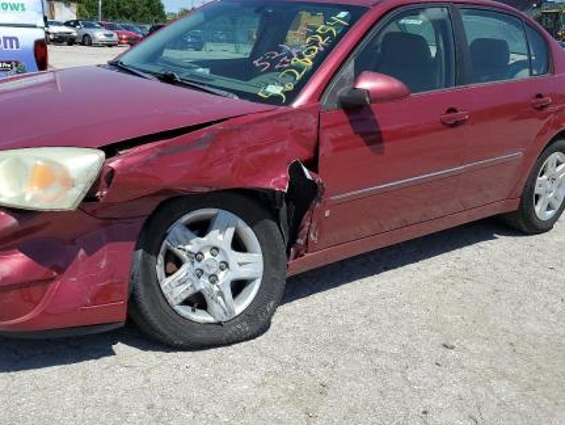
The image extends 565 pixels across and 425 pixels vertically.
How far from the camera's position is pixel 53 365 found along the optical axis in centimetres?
284

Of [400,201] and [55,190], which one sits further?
[400,201]

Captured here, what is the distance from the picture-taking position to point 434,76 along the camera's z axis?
3.95 metres

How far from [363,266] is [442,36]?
1498 millimetres

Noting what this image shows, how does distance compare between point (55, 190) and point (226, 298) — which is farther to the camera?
point (226, 298)

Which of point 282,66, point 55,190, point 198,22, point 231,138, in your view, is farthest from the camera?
point 198,22

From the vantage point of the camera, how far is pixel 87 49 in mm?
32321

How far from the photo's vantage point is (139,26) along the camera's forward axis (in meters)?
46.3

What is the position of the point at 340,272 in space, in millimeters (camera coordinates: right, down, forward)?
(354, 367, 4142)

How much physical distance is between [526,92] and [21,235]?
344 centimetres

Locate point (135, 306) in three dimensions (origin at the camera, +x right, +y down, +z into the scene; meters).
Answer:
(-0.63, 0.40, 2.84)

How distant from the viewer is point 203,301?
121 inches

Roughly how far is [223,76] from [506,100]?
1.93 meters

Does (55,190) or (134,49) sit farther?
(134,49)

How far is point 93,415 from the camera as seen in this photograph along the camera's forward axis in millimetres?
2534

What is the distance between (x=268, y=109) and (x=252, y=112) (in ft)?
0.29

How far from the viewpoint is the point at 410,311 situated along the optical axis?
12.1 ft

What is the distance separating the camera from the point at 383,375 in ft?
9.92

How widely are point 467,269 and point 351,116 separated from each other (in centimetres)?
158

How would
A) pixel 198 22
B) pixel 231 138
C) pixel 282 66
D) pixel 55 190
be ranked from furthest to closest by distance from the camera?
pixel 198 22
pixel 282 66
pixel 231 138
pixel 55 190

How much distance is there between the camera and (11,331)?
8.46 ft

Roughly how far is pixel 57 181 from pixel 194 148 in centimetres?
59

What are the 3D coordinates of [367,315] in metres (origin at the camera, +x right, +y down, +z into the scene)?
(0.45, 0.55, 3.59)
